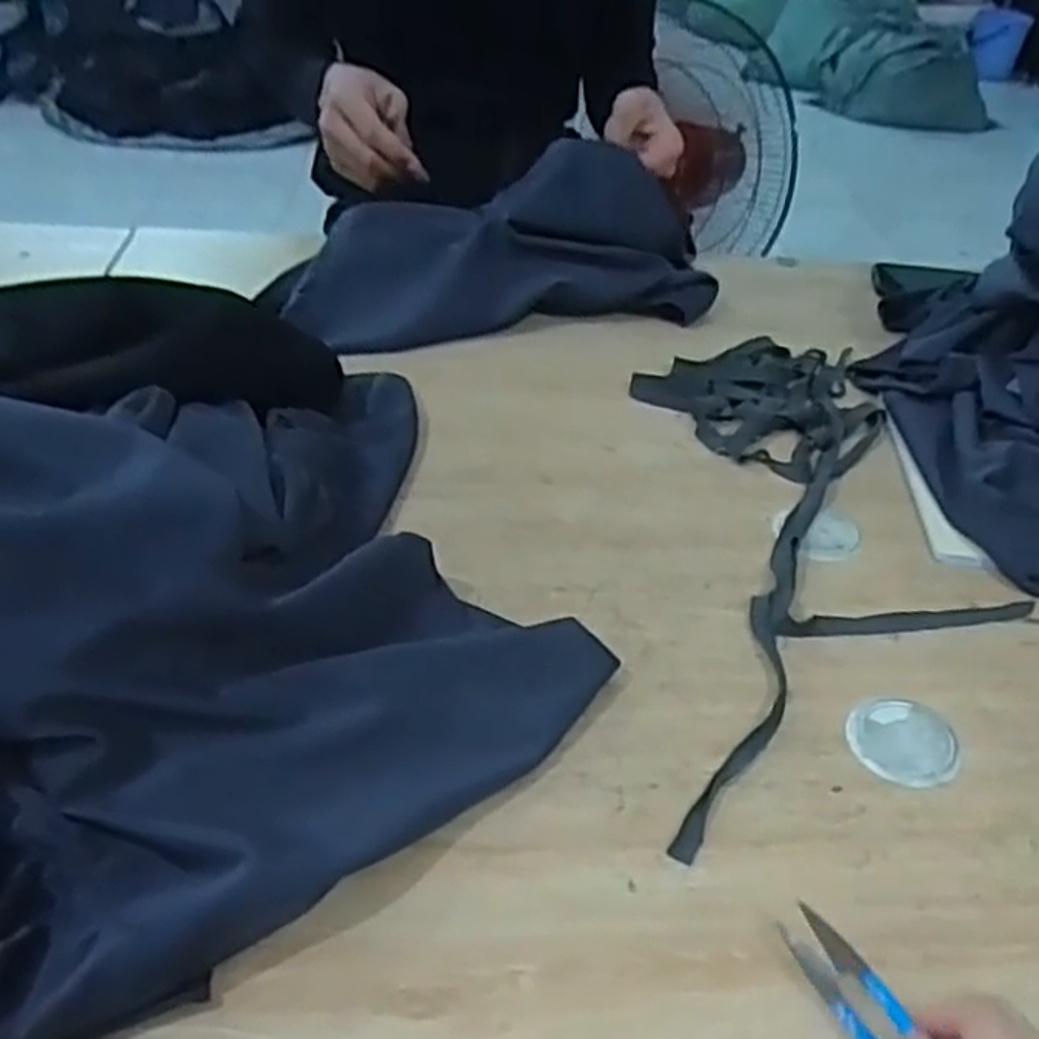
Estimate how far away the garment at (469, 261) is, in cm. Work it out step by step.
Edges: (274, 284), (690, 246)
True size ≈ 38.6 cm
Apparent size = sqrt((690 - 274)^2 + (284 - 246)^2) = 418 px
Focal length ≈ 960 px
Depth = focal length * true size / apparent size = 960 * 38.6 / 418 = 88.7 cm
